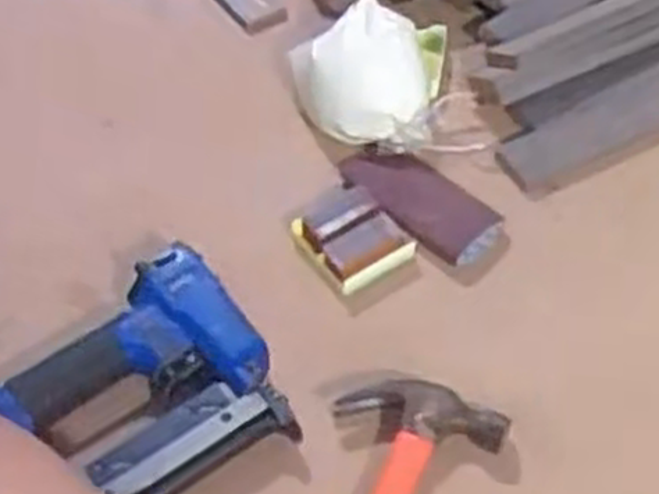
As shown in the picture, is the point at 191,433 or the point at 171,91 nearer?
the point at 191,433

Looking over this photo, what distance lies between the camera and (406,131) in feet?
2.525

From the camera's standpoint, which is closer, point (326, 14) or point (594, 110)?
point (594, 110)

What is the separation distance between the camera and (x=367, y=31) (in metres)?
0.785

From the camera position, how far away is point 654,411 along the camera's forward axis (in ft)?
2.169

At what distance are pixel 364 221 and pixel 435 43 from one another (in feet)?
0.622

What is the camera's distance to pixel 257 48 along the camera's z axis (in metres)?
0.864

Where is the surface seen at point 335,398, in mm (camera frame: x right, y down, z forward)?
(4, 94, 656)

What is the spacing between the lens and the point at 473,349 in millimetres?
679

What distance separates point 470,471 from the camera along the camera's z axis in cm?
63.3

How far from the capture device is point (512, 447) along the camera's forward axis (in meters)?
0.638

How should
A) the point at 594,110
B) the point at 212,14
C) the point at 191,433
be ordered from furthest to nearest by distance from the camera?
the point at 212,14 → the point at 594,110 → the point at 191,433

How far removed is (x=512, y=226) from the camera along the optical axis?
0.743m

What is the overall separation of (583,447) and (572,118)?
0.259 meters

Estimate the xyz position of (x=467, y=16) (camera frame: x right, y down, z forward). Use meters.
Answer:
(0.114, -0.190, 0.868)

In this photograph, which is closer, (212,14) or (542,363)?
(542,363)

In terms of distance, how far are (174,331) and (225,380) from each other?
0.150 ft

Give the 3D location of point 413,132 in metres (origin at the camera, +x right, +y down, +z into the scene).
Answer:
(0.061, -0.083, 0.771)

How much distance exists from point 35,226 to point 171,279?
145 millimetres

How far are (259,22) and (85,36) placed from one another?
0.146 m

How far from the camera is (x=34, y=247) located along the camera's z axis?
2.443ft

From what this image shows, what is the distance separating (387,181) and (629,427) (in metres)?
0.237

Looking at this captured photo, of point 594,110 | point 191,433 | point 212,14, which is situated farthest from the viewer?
point 212,14
